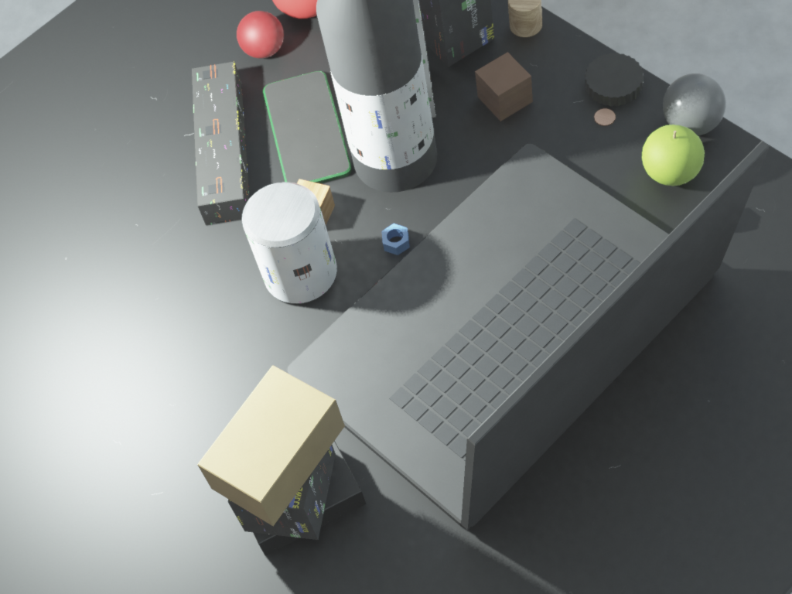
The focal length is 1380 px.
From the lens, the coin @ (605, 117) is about 144 cm away.
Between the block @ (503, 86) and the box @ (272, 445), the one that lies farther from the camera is the block.
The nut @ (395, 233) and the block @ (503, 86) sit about 19 cm from each other.
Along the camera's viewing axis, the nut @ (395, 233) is 139 cm out.
